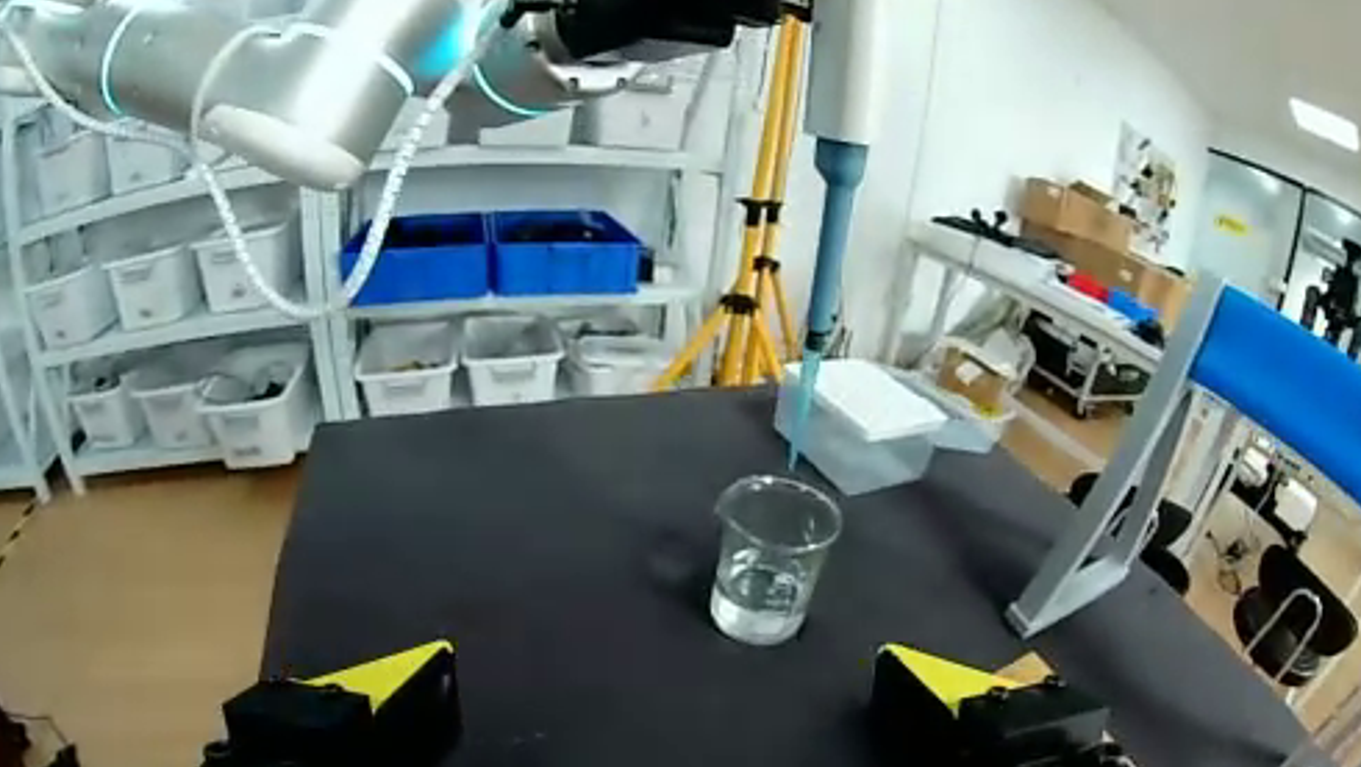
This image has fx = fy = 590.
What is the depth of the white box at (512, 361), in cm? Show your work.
Physical span ≈ 29.1 cm
Endpoints: (462, 361), (559, 361)
Span in pixels = 559 - 462 = 97 px
Distance = focal length · physical span / span in pixels = 590 · 29.1 / 97 = 177.0 cm
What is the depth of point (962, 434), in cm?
53.2
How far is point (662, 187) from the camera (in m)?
2.097
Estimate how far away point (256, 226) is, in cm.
137.3
